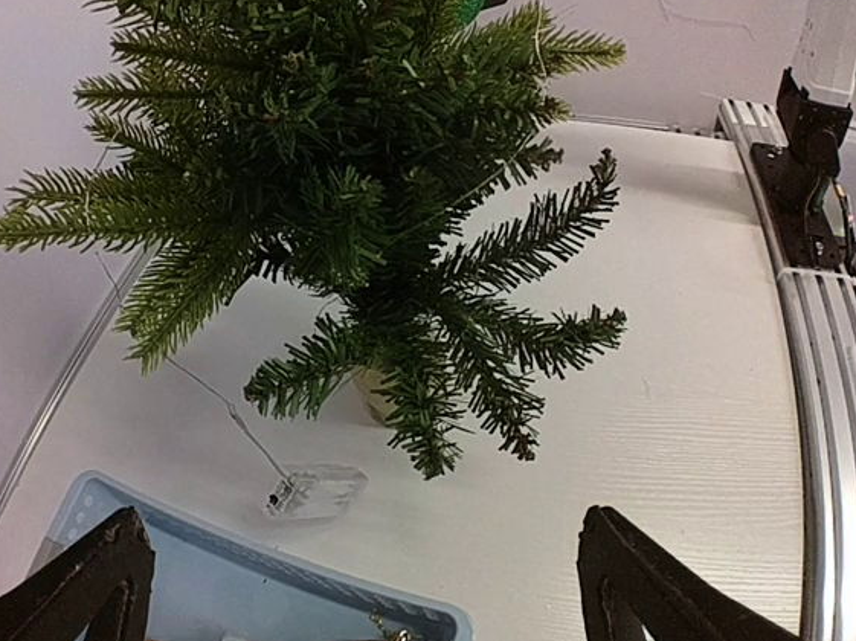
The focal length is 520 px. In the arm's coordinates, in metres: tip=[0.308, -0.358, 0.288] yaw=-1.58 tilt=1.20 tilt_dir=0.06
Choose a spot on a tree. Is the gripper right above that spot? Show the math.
Tree: pixel (310, 121)
Going straight down, the gripper lands at: (440, 624)
Gap right in the image ≈ -0.012 m
Gap up in the image ≈ 0.110 m
Image right, in the arm's axes = (cos(yaw), sin(yaw)) = (cos(-1.58), sin(-1.58)) = (-0.009, -1.000)
Image up, in the arm's axes = (-sin(yaw), cos(yaw)) = (1.000, -0.009)
Move = gap right · image right + gap up · image up = -0.012 · (-0.009, -1.000) + 0.110 · (1.000, -0.009) = (0.110, 0.011) m
Target = tip + move = (0.308, -0.358) + (0.110, 0.011) = (0.418, -0.347) m
Length of the move = √(0.110² + 0.011²) = 0.111 m
Lined up (within 0.02 m)? 0.111 ≥ 0.02, so no
